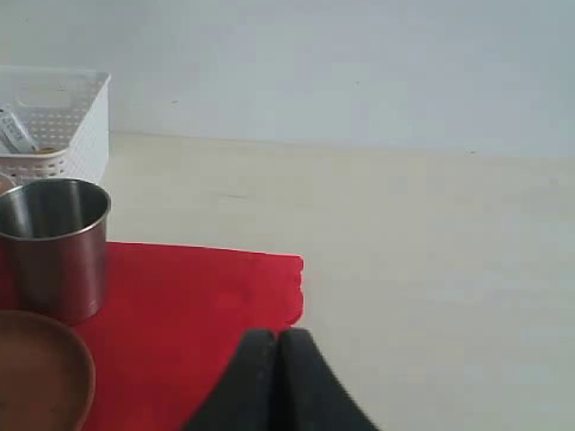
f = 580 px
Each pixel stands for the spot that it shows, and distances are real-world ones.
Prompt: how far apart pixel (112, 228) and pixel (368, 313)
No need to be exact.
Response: 24 centimetres.

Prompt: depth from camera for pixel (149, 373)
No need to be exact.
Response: 36 centimetres.

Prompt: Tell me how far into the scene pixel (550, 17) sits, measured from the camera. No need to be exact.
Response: 60 centimetres.

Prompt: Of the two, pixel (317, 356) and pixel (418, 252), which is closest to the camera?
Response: Pixel (317, 356).

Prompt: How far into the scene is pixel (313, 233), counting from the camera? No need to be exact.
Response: 53 centimetres.

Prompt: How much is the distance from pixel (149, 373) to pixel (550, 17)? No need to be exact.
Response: 53 centimetres.

